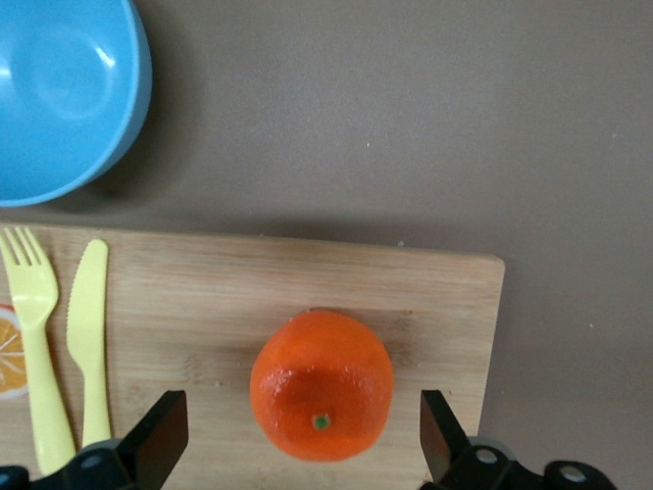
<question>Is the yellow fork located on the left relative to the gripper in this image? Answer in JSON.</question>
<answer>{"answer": true}</answer>
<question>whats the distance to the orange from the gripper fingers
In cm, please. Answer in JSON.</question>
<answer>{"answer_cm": 2.0}</answer>
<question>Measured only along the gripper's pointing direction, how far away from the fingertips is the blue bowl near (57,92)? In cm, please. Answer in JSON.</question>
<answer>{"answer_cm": 5.9}</answer>
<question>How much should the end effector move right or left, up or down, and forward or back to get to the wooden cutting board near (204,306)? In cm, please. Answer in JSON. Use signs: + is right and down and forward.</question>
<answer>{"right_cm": -6.3, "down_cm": -2.3, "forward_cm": 6.8}</answer>
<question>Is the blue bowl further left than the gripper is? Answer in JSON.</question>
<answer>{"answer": true}</answer>
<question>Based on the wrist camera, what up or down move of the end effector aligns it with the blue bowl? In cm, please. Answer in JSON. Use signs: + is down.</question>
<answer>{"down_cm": -14.2}</answer>
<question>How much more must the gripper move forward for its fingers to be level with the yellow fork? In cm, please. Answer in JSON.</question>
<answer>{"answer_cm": 6.2}</answer>
